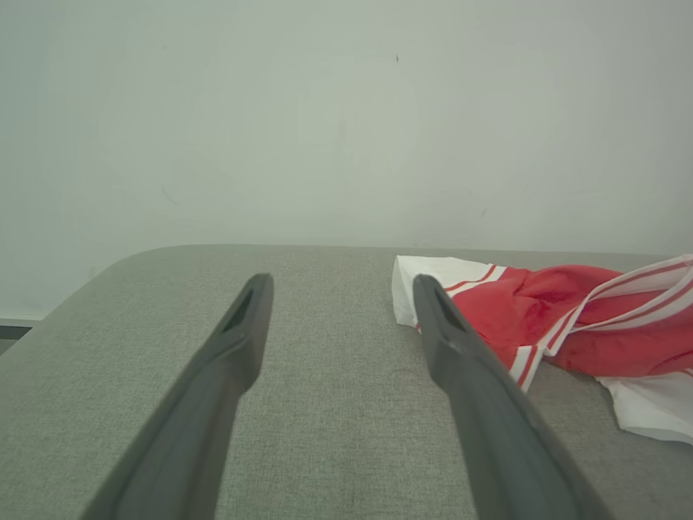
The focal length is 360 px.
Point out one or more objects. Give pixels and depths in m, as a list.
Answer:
- garment [590,325]: 0.262 m

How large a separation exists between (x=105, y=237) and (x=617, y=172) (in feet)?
3.168

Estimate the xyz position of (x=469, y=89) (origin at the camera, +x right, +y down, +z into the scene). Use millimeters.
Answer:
(197, -272, 559)

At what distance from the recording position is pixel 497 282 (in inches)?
11.07

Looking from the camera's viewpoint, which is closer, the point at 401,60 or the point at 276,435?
the point at 276,435

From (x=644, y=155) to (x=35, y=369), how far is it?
89.0 cm

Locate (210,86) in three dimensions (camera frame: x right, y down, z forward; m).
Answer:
(-0.222, -0.284, 0.550)

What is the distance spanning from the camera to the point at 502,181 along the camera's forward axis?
0.627 m

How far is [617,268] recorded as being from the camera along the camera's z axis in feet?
1.470

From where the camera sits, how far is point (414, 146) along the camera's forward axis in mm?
597

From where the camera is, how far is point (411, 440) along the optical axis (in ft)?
0.750

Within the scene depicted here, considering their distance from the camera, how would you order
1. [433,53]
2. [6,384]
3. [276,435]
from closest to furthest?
[276,435], [6,384], [433,53]

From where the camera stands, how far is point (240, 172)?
614mm

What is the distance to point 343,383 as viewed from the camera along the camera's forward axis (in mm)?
266

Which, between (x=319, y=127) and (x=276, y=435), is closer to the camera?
(x=276, y=435)

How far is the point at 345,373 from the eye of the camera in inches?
10.74

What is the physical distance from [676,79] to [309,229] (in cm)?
65.8

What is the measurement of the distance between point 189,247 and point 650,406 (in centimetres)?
52.9
